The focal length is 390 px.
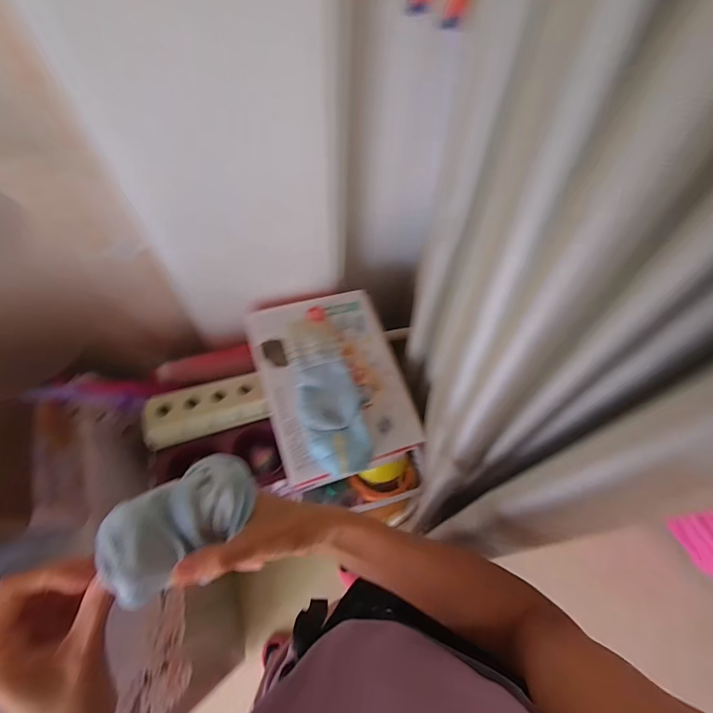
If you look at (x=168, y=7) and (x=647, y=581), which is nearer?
(x=168, y=7)

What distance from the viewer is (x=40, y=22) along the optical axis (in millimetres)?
402

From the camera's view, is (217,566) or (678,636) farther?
(678,636)

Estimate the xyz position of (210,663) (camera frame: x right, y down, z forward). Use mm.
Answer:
(-404, 853, 1082)

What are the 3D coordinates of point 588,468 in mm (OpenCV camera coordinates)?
(163, 79, 274)

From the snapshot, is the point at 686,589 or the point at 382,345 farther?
the point at 686,589

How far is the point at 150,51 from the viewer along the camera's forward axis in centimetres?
47.2

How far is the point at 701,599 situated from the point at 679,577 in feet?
0.260

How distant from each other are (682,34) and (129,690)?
124.1cm

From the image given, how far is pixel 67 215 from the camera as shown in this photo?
22.53 inches

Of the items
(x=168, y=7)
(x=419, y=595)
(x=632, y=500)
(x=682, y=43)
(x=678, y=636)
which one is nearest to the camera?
(x=632, y=500)

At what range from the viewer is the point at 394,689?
319 millimetres

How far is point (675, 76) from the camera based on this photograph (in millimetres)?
582

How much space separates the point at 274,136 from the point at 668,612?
1.937 meters

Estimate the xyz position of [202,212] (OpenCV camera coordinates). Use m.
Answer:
(-0.235, -0.220, 0.596)

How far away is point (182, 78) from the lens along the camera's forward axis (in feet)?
1.673

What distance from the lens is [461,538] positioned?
1.713 feet

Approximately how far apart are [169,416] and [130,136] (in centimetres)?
41.1

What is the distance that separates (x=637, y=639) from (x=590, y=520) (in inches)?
64.53

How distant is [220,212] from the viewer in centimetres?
61.8

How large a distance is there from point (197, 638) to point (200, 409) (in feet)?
2.602

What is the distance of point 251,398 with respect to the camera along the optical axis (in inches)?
26.96

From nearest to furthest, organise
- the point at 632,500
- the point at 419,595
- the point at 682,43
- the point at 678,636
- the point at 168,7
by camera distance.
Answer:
1. the point at 632,500
2. the point at 419,595
3. the point at 168,7
4. the point at 682,43
5. the point at 678,636
